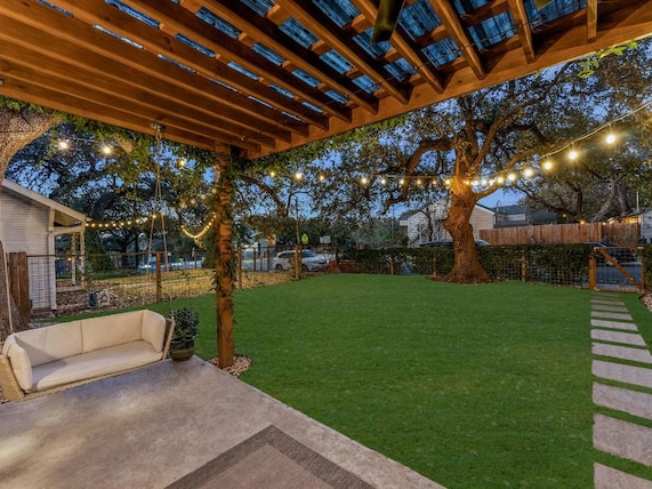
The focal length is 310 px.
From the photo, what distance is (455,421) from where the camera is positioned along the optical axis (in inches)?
96.3

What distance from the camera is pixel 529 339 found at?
4301 millimetres

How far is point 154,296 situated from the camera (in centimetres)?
902

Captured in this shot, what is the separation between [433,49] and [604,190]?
96.6 feet

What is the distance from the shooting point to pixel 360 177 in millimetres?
10237

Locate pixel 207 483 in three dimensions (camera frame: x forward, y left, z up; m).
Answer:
(1.90, 0.72, -1.45)

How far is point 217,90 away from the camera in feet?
8.34

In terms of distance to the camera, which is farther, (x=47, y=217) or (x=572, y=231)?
(x=572, y=231)

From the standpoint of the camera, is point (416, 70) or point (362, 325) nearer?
point (416, 70)

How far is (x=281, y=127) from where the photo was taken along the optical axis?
3.21m

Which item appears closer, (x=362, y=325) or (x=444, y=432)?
(x=444, y=432)

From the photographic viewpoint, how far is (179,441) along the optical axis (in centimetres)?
233

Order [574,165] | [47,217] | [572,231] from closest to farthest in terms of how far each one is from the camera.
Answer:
[47,217], [574,165], [572,231]

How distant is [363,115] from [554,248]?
29.8ft

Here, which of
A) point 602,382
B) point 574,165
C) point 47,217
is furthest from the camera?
point 574,165

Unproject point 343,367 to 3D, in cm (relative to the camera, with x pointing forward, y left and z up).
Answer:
(358, -20, -142)

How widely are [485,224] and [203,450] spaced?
2661 centimetres

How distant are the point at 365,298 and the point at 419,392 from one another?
191 inches

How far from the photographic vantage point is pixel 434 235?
24809mm

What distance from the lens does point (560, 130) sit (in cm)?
912

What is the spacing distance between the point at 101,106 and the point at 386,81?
8.05 feet

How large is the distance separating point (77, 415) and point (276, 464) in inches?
79.9

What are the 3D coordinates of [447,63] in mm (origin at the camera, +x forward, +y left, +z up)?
(2362, -930, 1389)
